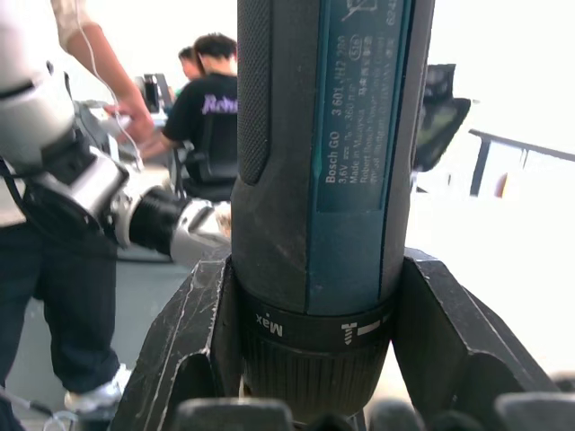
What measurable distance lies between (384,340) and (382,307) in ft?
0.038

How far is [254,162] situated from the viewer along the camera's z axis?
0.219 feet

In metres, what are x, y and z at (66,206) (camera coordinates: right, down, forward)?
(-0.170, -0.007, 0.264)

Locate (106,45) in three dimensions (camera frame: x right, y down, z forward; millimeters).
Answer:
(-400, -369, 752)

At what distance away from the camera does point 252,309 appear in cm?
7.7

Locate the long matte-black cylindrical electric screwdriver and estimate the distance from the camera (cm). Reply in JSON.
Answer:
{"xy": [327, 180], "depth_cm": 6.2}

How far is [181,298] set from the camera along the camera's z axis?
2.69 inches

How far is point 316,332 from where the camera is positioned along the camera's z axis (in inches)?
2.85

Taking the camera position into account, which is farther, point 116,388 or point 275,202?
point 116,388

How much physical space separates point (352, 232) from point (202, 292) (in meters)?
0.031

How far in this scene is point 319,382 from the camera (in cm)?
7.9

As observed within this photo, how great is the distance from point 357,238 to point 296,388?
40 mm

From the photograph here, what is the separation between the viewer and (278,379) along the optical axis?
0.081 metres

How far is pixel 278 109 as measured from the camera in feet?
0.203

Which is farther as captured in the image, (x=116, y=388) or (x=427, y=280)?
(x=116, y=388)

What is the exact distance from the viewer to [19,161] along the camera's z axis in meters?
0.254

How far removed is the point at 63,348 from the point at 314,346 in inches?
38.18

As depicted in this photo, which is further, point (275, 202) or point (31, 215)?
point (31, 215)
